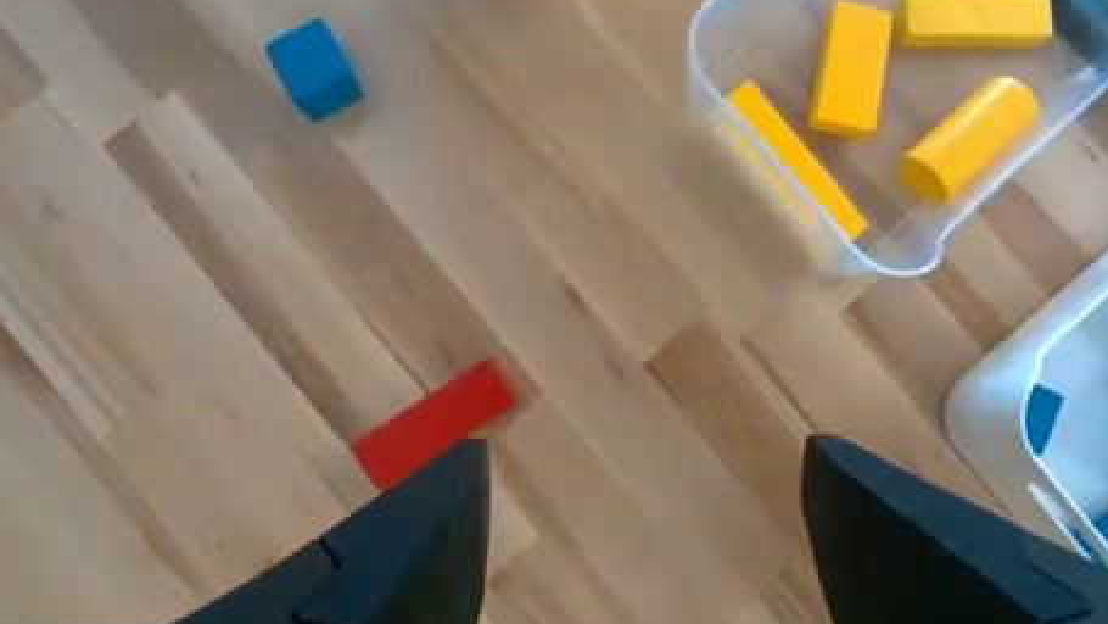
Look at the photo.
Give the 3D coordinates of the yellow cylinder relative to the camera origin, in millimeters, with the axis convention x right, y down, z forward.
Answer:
(195, -102, 364)
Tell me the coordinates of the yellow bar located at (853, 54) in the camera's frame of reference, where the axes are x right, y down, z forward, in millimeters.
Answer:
(132, -133, 374)
